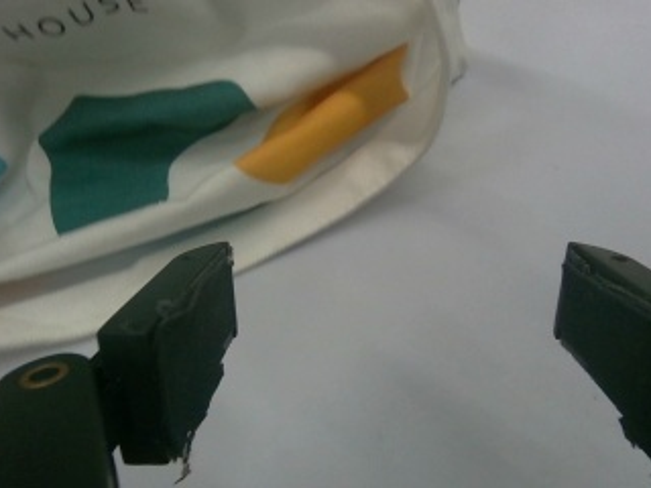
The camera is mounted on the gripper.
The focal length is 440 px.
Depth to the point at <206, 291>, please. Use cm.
Estimated at 8.3 cm.

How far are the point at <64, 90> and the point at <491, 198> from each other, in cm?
~20.5 cm

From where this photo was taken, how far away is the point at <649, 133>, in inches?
8.0 in.

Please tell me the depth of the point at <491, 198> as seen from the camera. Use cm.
I'd estimate 19.3 cm.

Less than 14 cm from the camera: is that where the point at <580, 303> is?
yep

